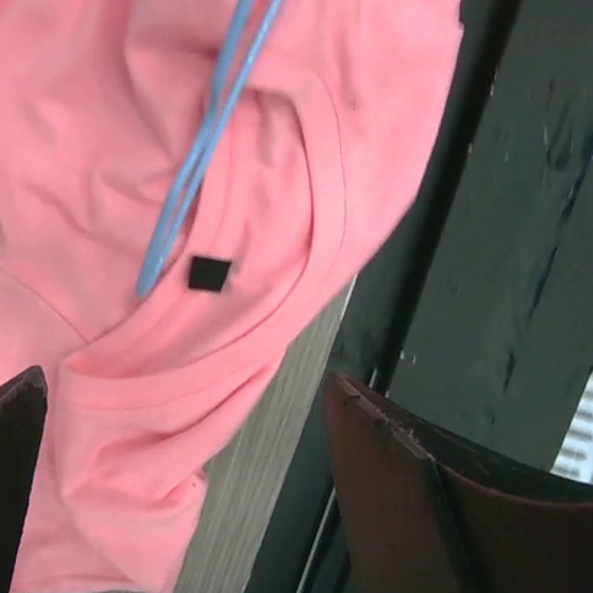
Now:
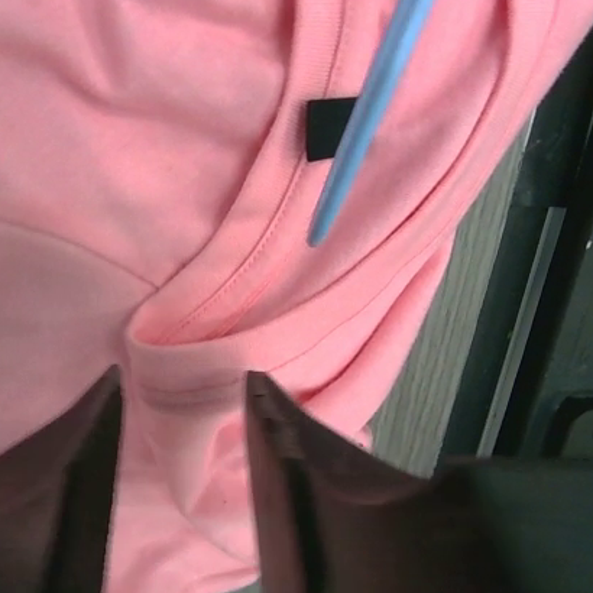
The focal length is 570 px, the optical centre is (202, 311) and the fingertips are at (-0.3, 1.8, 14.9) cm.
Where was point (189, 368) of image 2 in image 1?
[90, 391]
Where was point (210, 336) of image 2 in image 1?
[109, 376]
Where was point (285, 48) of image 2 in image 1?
[188, 227]
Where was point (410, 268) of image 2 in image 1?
[245, 369]
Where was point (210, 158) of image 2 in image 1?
[134, 275]
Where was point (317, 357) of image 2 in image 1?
[172, 411]
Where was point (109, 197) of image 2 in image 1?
[72, 281]
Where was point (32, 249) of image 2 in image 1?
[21, 297]
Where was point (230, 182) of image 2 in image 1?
[143, 291]
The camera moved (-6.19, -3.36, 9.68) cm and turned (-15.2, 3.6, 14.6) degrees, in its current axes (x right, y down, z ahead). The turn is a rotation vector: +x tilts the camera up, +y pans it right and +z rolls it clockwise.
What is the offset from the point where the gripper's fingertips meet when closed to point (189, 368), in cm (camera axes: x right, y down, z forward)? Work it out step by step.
In image 1: (90, 391)
Lens distortion: small
Without the rotation = (90, 391) rotated by (15.2, -3.6, -14.6) degrees = (58, 271)
Disparity in x = 58 - 189 = -131 px
Pixels from centre = 58 - 202 = -144 px
Depth = (focal length × move right - pixels from centre × move ahead) / disparity = (570 × (-6.19) - (-144) × 9.68) / (-131) = (-3528.3 - (-1393.92)) / (-131) = -2134.38 / (-131) = 16.3 cm
Right of the camera = (x - centre x) × depth / focal length = (189 - 202) × 16.3 / 570 = -0.4 cm
Down from the camera = (y - centre y) × depth / focal length = (368 - 311) × 16.3 / 570 = 1.6 cm
From the fingertips = (right, down, depth) - fingertips = (-0.4, 1.6, 16.3) - (-0.3, 1.8, 14.9) = (-0.1, -0.2, 1.4) cm
Between the fingers? maybe
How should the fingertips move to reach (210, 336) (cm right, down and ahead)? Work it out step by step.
In image 1: (109, 376)
Lens distortion: small
Without the rotation = (109, 376) rotated by (15.2, -3.6, -14.6) degrees = (72, 252)
Disparity in x = 72 - 210 = -138 px
Pixels from centre = 72 - 202 = -130 px
Depth = (focal length × move right - pixels from centre × move ahead) / disparity = (570 × (-6.19) - (-130) × 9.68) / (-138) = (-3528.3 - (-1258.4)) / (-138) = -2269.9 / (-138) = 16.4 cm
Right of the camera = (x - centre x) × depth / focal length = (210 - 202) × 16.4 / 570 = 0.2 cm
Down from the camera = (y - centre y) × depth / focal length = (336 - 311) × 16.4 / 570 = 0.7 cm
From the fingertips = (right, down, depth) - fingertips = (0.2, 0.7, 16.4) - (-0.3, 1.8, 14.9) = (0.5, -1.1, 1.5) cm
Between the fingers? no
